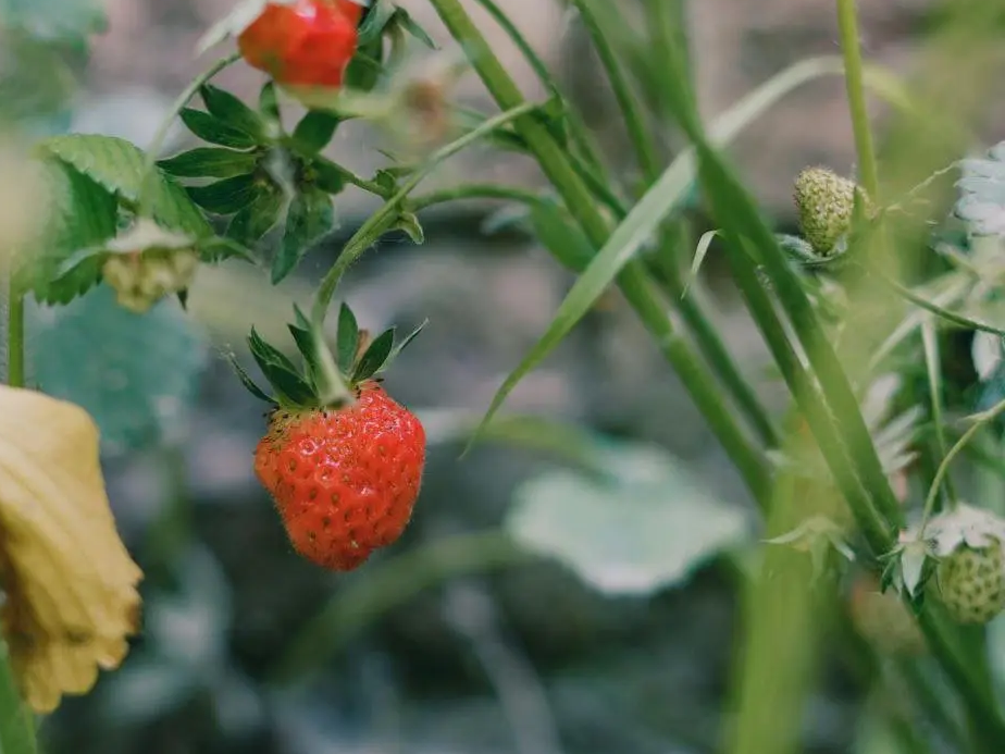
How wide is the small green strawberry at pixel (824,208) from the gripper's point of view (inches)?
My estimate is 0.4 inches.

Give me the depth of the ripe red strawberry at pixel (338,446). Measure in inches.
The depth is 11.8 inches.

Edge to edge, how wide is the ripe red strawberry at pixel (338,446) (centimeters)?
It's about 2.6 centimeters across.

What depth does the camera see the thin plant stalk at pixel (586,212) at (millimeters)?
About 298 millimeters.

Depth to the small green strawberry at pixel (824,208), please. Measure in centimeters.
It's roughly 28.3 centimeters from the lens.

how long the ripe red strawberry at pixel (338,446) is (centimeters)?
I'd guess 4.0 centimeters.

